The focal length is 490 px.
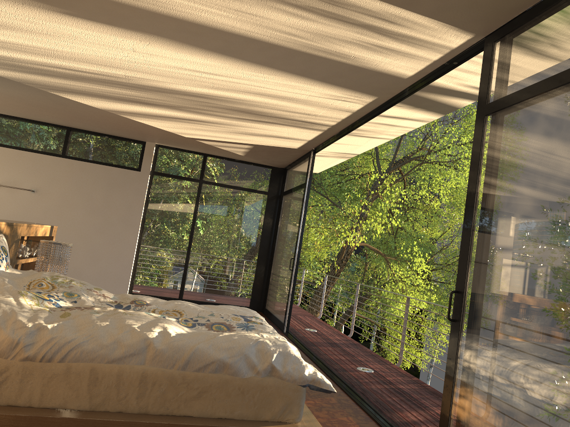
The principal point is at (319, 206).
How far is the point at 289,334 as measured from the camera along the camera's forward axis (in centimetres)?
641

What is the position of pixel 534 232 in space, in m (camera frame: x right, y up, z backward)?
(0.96, -0.12, -2.20)

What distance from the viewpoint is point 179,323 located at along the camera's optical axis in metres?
2.69

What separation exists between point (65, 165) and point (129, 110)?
144 inches

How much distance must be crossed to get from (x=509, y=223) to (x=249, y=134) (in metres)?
3.85

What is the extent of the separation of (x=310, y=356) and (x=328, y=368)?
46 centimetres

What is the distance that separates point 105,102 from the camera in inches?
169

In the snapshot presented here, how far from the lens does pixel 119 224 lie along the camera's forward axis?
25.3 ft

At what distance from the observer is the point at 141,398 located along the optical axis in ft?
7.14

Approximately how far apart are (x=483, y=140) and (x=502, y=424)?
1444 mm

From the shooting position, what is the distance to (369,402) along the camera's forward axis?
3839mm

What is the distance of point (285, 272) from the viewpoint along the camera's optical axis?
278 inches

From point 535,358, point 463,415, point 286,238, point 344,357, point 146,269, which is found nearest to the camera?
point 535,358

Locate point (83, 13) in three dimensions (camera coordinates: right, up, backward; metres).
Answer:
(-1.23, 1.01, -2.57)

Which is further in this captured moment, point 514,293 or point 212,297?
point 212,297

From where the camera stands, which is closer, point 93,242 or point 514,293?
point 514,293

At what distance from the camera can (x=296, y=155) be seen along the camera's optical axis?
7.20 meters

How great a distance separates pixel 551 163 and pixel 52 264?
4.00 m

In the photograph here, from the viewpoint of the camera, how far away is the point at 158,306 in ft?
10.6

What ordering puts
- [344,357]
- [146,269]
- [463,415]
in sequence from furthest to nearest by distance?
[146,269] > [344,357] > [463,415]

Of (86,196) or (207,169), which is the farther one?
(207,169)

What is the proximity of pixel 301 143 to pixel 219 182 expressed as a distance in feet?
8.19

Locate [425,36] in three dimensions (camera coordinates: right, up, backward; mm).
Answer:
(619, 990, -2867)
